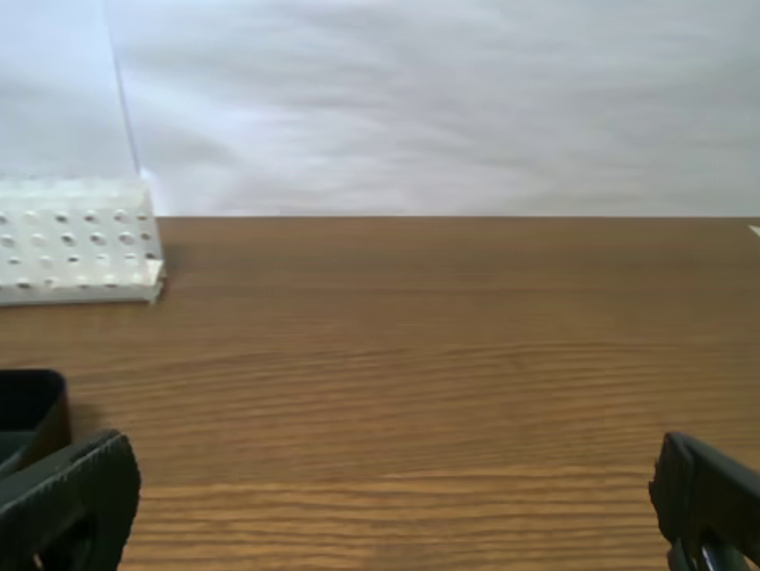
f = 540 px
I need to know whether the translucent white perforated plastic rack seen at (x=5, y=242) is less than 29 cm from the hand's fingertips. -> no
